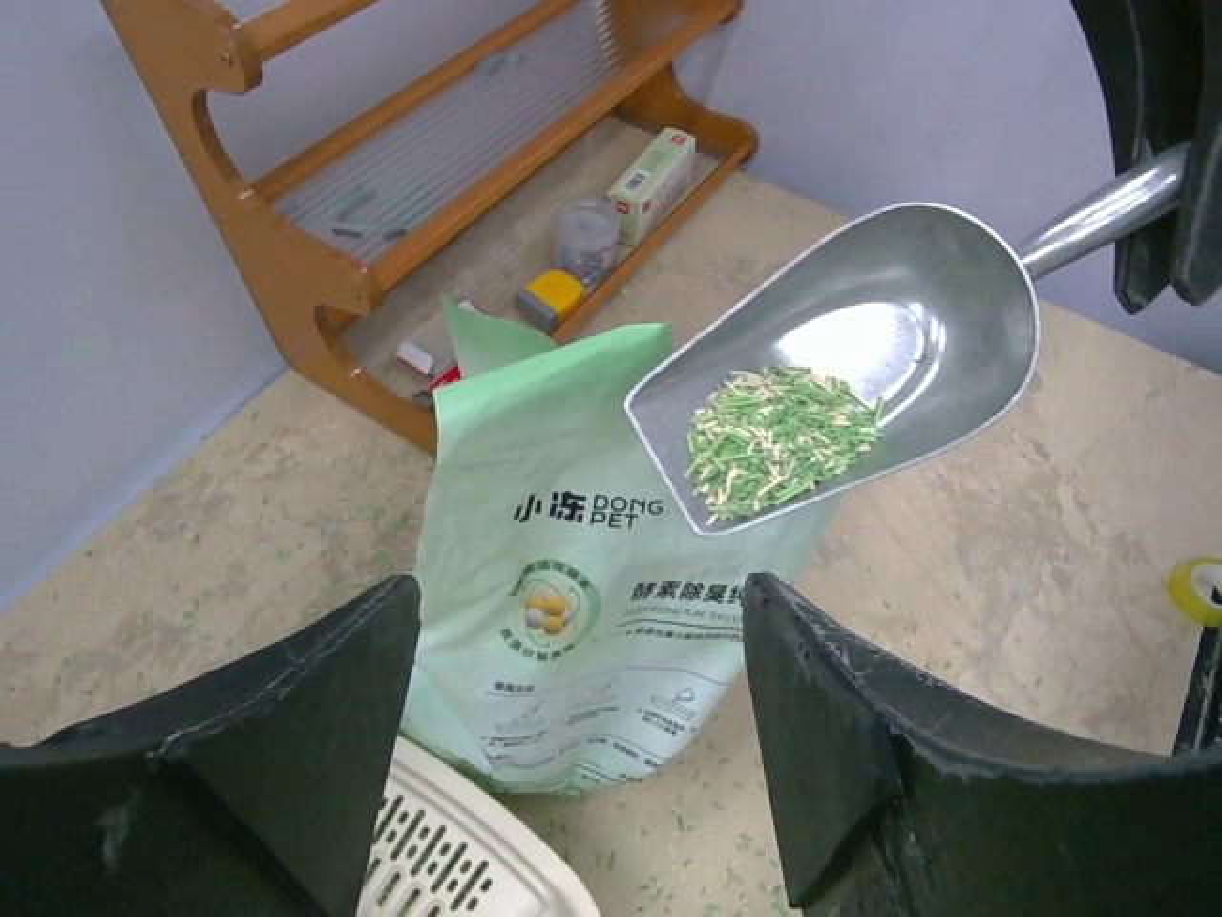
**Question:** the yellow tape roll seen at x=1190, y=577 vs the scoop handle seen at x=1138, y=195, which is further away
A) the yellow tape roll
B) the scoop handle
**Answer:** A

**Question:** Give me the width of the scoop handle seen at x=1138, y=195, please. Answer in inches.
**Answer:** 0.7 in

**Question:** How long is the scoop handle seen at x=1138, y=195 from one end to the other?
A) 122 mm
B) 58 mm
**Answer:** B

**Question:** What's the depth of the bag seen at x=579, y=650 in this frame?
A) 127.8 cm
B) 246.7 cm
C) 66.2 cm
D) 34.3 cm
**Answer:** D

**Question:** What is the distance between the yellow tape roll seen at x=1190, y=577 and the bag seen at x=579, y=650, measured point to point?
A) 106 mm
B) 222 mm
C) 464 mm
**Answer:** C

